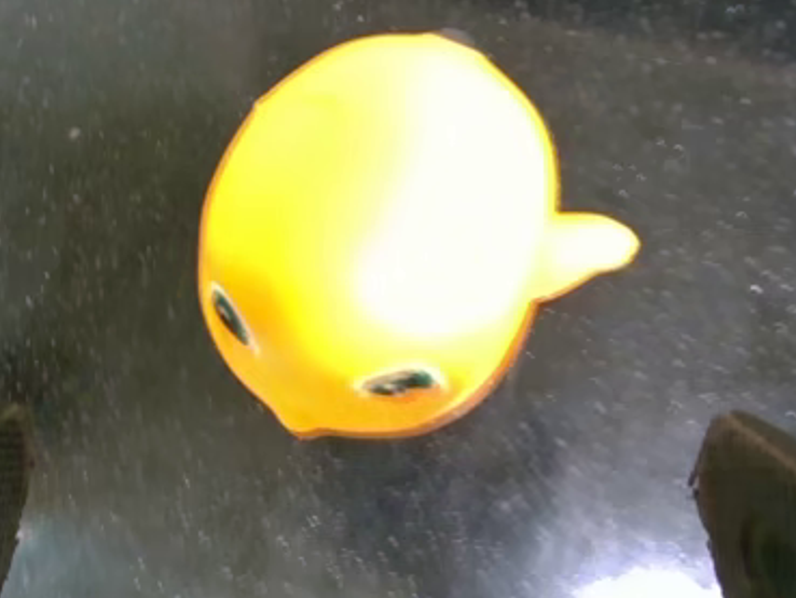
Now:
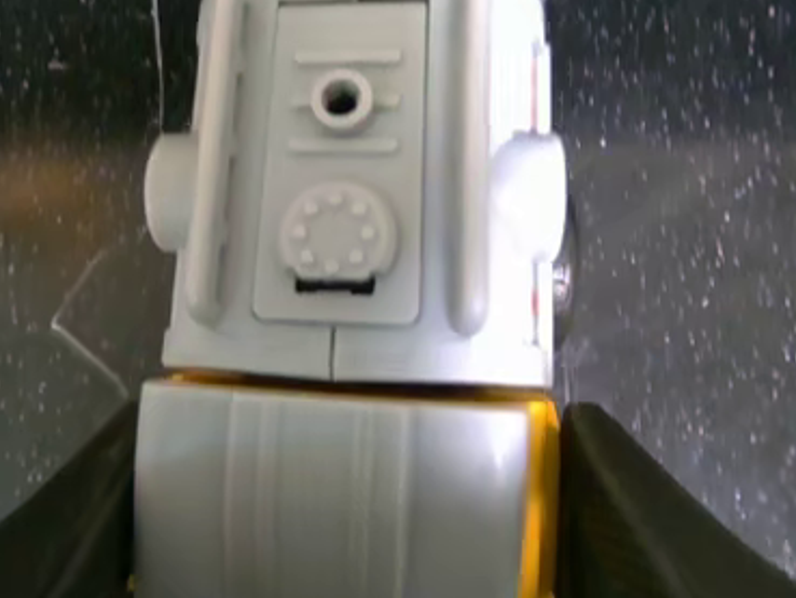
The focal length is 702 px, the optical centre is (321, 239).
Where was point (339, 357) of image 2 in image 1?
out of view
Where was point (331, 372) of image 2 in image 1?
out of view
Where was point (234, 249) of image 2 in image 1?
out of view
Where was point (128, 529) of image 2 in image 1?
on the gripper
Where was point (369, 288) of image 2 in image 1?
out of view
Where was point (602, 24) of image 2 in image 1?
out of view
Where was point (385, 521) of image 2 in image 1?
out of view
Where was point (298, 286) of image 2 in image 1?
out of view
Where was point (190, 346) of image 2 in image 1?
out of view
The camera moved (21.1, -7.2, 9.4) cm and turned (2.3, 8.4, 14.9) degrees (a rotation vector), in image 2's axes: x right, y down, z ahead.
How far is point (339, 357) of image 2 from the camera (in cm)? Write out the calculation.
Same point in image 1: out of view, so can't triangulate
Estimated depth ≈ 7.9 cm
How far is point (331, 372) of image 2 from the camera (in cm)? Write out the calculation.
Same point in image 1: out of view, so can't triangulate
Estimated depth ≈ 7.9 cm
